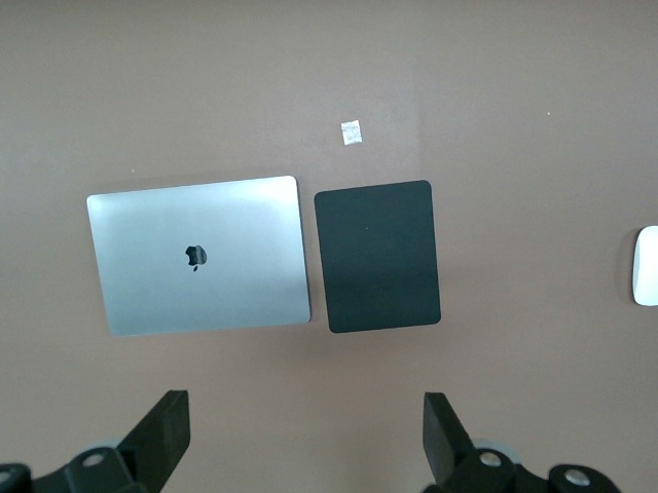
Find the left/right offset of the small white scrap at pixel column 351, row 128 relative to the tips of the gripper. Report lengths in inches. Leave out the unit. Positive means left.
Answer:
-1.4
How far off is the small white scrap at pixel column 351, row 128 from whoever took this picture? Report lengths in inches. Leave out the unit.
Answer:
21.3
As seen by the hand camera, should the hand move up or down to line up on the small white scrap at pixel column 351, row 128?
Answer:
up
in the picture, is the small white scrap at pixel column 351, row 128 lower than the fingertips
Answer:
no
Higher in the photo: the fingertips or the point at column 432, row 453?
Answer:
the fingertips
